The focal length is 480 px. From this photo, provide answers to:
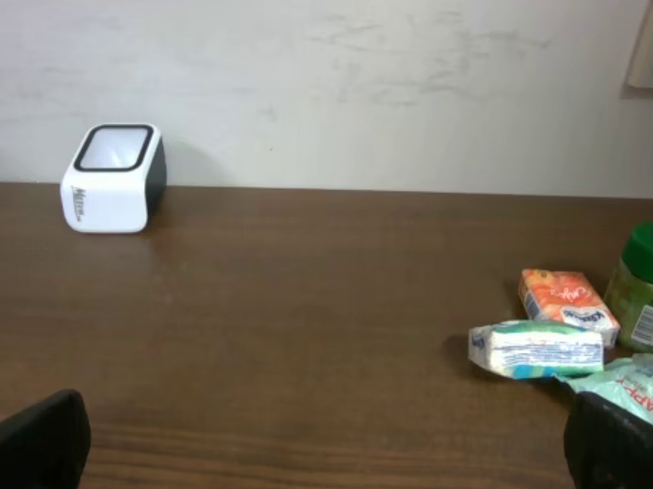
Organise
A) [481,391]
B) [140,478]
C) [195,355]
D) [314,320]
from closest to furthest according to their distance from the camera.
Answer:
[140,478] → [481,391] → [195,355] → [314,320]

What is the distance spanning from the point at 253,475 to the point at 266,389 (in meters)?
0.07

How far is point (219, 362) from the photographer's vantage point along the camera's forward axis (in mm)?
346

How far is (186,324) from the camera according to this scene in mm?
384

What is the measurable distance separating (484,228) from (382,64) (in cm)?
22.3

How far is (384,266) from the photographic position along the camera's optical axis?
46.5 centimetres

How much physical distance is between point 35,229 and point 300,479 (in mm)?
429

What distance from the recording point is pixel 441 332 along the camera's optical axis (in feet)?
1.25

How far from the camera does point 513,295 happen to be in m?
0.43

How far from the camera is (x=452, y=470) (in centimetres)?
27.3

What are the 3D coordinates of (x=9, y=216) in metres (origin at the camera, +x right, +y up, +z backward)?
(-0.372, 0.033, -0.548)

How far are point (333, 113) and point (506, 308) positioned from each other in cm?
31.3

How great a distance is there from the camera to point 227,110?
0.58 meters

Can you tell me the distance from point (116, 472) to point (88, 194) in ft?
1.04

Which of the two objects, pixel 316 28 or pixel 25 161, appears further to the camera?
pixel 25 161

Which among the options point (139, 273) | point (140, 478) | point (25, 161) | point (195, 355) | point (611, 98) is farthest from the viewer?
point (25, 161)

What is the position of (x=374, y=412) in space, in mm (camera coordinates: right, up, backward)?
(31, -109, -309)

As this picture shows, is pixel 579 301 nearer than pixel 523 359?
No

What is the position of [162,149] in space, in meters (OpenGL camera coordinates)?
(-0.202, 0.117, -0.582)

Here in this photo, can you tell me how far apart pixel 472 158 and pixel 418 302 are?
0.877 feet

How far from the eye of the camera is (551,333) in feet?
1.00

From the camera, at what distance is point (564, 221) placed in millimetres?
559
